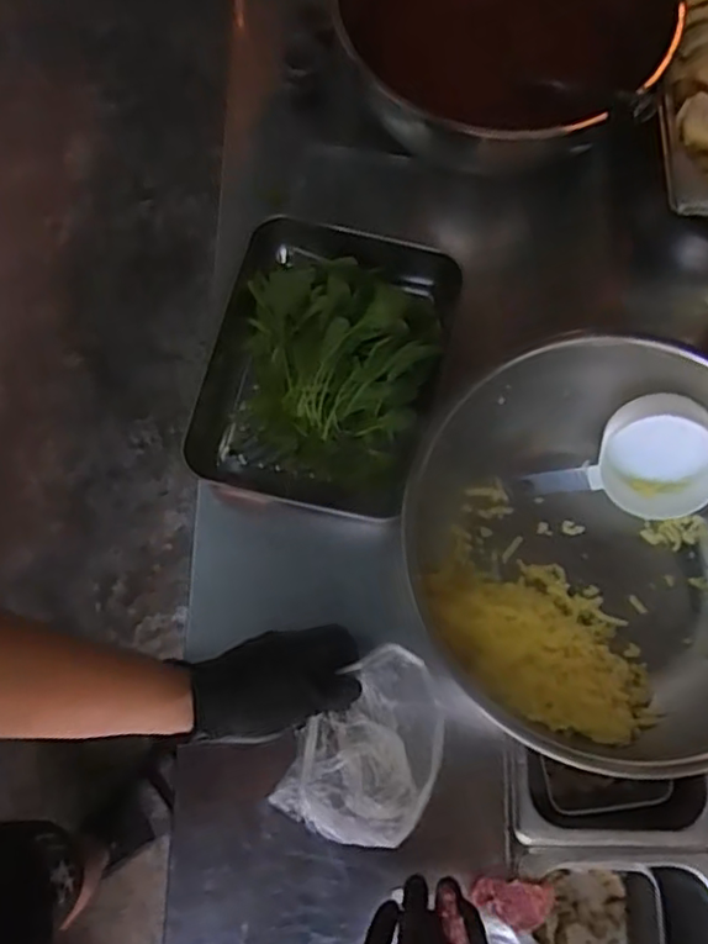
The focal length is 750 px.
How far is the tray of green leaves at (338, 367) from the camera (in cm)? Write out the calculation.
Opposite edges: (360, 232), (283, 501)
True size ≈ 24.4 cm
Size in pixels = sqrt((360 - 283)^2 + (501 - 232)^2) = 280 px
Distance from the camera = focal length * true size / size in pixels = 750 * 24.4 / 280 = 65.4 cm
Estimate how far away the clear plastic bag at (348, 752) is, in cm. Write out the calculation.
Opposite edges: (418, 657), (326, 840)
True size ≈ 15.5 cm
Size in pixels = sqrt((418 - 326)^2 + (840 - 657)^2) = 205 px
Distance from the camera = focal length * true size / size in pixels = 750 * 15.5 / 205 = 56.7 cm
